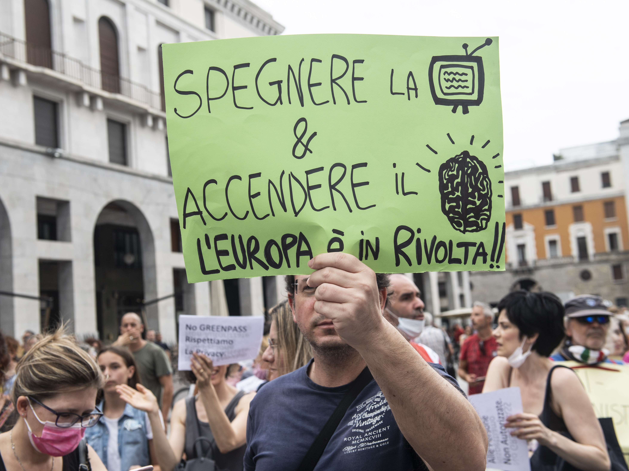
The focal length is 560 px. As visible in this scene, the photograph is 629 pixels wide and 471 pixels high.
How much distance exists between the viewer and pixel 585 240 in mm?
58218

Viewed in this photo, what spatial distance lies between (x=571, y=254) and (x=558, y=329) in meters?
60.9

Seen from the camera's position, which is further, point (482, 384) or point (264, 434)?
point (482, 384)

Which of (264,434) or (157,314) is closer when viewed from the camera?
(264,434)

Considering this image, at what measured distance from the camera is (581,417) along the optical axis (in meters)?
2.89

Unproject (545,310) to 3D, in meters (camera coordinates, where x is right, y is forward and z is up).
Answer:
(1.38, 3.34, -0.45)

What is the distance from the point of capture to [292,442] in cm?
178

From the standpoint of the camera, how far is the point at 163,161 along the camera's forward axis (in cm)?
2264

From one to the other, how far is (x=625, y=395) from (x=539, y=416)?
697 mm

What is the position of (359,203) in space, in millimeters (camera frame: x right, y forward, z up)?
(135, 1669, 96)

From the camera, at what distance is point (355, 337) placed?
1.35 m

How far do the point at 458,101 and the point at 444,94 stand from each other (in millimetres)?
47

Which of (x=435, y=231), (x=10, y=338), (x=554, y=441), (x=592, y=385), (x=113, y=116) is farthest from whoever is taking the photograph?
(x=113, y=116)

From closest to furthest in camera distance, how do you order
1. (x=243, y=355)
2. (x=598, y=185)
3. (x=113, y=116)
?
1. (x=243, y=355)
2. (x=113, y=116)
3. (x=598, y=185)

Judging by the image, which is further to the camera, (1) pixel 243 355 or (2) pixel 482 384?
(2) pixel 482 384

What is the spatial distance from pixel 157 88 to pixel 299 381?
74.0 ft

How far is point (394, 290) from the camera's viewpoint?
453 cm

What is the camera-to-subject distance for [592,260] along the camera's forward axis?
187ft

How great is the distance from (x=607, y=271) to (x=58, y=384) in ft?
202

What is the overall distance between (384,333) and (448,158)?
0.65m

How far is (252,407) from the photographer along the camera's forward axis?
82.9 inches

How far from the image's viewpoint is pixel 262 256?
67.3 inches

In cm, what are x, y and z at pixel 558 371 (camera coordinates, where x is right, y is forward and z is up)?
(132, 302, -74)
